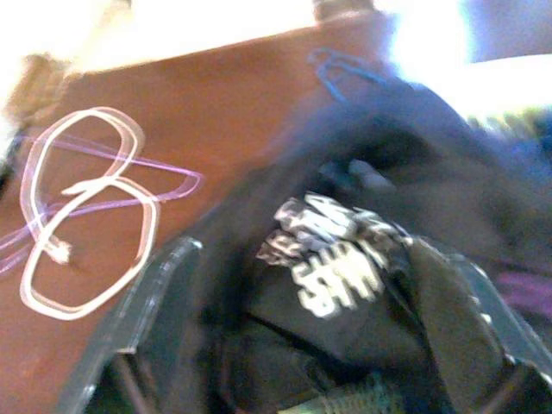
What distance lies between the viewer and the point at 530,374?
6.2cm

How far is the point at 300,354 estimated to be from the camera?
149 millimetres

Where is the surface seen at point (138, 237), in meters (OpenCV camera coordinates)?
(-0.135, 0.031, 0.338)

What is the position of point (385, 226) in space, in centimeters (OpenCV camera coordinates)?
(4.5, 0.9, 15.0)

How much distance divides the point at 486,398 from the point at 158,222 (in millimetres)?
316

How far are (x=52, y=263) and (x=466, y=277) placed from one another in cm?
37.6

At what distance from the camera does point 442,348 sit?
0.09 metres

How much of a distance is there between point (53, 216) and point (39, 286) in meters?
0.09

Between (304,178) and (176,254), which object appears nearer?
(176,254)

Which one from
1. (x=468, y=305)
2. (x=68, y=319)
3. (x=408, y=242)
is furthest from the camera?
(x=68, y=319)

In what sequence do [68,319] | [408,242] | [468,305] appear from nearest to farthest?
[468,305]
[408,242]
[68,319]

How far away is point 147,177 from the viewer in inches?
15.08

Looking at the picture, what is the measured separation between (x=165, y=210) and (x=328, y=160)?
21.1 centimetres

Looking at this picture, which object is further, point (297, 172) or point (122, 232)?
point (122, 232)

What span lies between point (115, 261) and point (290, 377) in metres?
0.24

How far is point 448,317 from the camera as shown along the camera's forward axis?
0.08 meters

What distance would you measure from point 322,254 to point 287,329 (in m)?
0.04

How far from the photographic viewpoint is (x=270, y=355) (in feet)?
0.51

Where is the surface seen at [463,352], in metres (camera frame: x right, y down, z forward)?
(0.041, 0.032, 0.077)

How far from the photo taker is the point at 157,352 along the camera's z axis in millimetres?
72

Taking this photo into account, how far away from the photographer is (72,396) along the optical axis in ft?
0.19

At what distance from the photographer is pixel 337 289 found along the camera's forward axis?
146 millimetres

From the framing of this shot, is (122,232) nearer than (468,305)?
No
